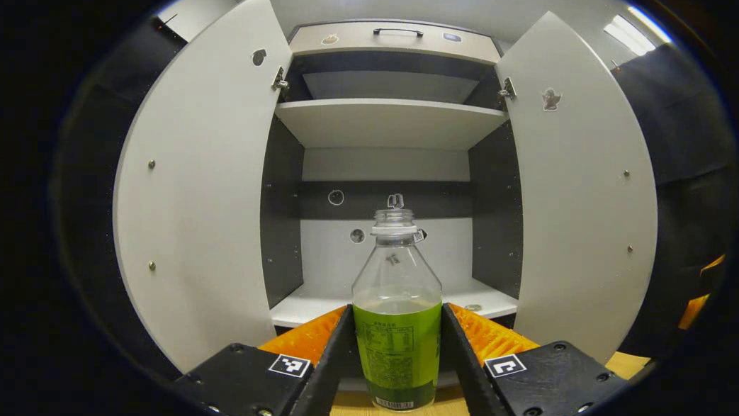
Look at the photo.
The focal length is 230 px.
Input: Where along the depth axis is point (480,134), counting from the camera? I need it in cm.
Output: Around 48.5 cm.
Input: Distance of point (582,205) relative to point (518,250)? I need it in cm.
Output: Around 18.6 cm.
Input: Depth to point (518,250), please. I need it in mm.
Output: Around 356 mm.
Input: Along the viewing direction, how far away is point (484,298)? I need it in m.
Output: Around 0.403 m.
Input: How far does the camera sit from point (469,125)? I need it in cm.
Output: Around 44.6 cm.
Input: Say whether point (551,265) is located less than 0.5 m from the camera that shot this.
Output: Yes.
